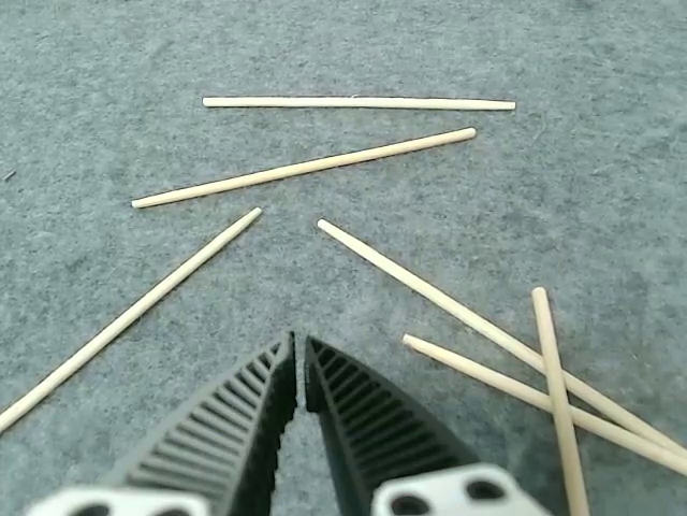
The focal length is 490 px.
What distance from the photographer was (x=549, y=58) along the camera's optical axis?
0.766 feet

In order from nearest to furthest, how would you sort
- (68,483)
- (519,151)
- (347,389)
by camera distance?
(347,389), (68,483), (519,151)

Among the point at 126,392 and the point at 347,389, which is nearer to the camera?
the point at 347,389

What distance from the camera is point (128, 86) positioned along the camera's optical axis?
23.5cm

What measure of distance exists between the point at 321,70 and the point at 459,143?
0.253 ft

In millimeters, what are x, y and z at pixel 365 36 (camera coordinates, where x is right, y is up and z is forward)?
(16, 109, 247)

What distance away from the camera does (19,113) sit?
0.751 ft

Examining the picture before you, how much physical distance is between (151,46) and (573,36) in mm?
210

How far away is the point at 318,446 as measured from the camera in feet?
0.504

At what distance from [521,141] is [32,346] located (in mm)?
206

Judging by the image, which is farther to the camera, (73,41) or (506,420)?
(73,41)

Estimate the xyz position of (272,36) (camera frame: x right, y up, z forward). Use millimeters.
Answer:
(-31, 111, 249)

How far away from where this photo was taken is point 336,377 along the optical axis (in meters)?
0.107

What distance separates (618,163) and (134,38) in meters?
0.238

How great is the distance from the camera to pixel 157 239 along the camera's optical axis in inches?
7.51

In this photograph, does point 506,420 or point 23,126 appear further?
point 23,126

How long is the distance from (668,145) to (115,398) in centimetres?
23.9

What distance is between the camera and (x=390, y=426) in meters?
0.091

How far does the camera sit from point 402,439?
0.288 feet

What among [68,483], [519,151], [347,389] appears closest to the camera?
[347,389]

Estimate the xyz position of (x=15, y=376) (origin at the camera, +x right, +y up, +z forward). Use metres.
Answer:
(-0.108, -0.042, 0.167)

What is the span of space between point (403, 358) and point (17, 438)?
0.128 metres

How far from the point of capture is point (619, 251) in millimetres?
184
